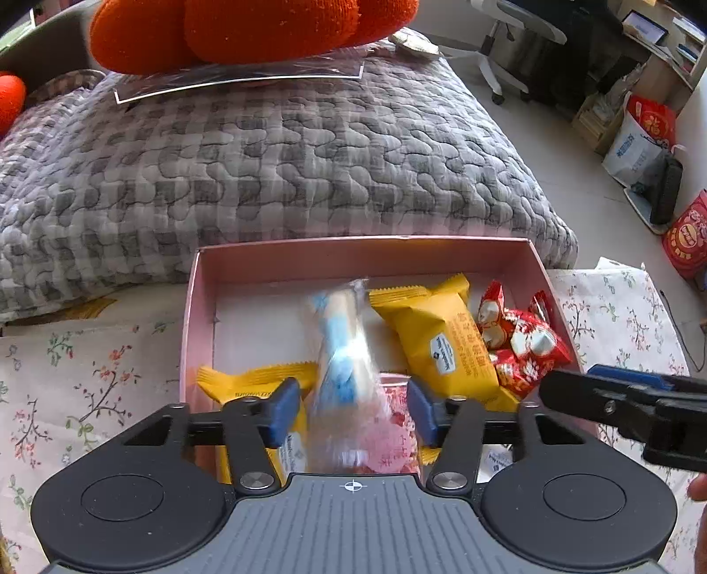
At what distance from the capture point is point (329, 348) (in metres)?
0.144

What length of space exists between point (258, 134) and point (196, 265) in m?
0.105

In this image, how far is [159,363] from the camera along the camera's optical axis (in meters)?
0.196

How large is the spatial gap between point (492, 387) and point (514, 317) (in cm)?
7.0

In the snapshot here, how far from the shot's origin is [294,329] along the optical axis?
0.730 ft

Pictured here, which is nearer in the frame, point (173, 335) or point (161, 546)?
point (161, 546)

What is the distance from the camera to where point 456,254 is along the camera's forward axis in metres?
0.239

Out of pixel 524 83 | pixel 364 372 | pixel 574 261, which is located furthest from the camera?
pixel 524 83

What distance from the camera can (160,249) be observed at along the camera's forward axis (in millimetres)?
198

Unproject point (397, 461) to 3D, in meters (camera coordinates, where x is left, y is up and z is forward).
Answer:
(-0.022, -0.080, 0.155)

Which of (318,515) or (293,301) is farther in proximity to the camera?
(293,301)

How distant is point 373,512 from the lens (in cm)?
5.3

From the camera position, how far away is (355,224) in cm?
22.1

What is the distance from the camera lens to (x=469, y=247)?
0.234 metres

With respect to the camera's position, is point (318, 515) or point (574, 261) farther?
point (574, 261)

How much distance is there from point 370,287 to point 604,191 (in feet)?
4.669

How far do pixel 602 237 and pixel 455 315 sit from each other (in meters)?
1.105

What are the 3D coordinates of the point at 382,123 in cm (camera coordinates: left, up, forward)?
(-2.2, 14.6, 23.5)

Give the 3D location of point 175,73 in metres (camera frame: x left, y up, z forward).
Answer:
(0.163, 0.211, 0.211)

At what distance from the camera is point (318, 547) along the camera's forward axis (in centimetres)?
4.5

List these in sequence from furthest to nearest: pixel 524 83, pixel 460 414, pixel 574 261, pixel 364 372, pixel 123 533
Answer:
pixel 524 83 → pixel 574 261 → pixel 364 372 → pixel 460 414 → pixel 123 533

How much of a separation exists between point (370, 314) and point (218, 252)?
0.367 feet

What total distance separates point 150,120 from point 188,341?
0.198 meters
